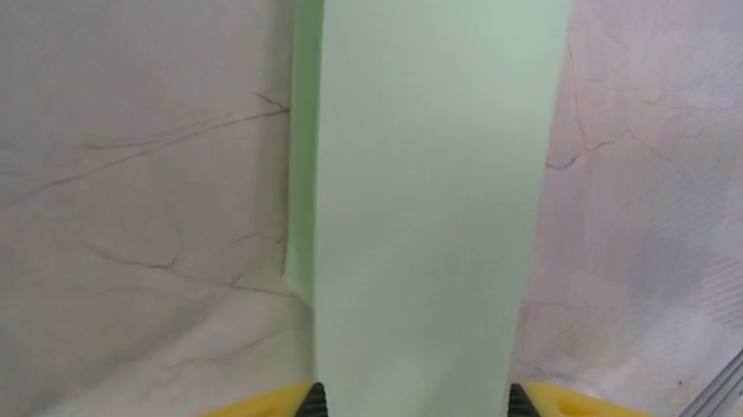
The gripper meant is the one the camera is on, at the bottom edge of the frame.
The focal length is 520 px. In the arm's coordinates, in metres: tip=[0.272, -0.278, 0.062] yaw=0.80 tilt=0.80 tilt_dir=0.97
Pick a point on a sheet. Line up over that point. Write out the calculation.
Sheet: at (427, 188)
Where the gripper would land: (280, 318)
Offset right in the picture ≈ 0.045 m
Offset up in the picture ≈ 0.024 m
Picture right, in the arm's axes = (cos(yaw), sin(yaw)) = (cos(0.80), sin(0.80)) = (0.697, 0.717)
Picture up, in the arm's axes = (-sin(yaw), cos(yaw)) = (-0.717, 0.697)
Move = offset right * picture right + offset up * picture up = 0.045 * (0.697, 0.717) + 0.024 * (-0.717, 0.697) = (0.014, 0.049) m
Target = tip + move = (0.272, -0.278) + (0.014, 0.049) = (0.286, -0.229) m
Distance to move = sqrt(0.014^2 + 0.049^2) = 0.051 m
Lined up before the move (within 0.02 m)? 0.051 >= 0.02, so no
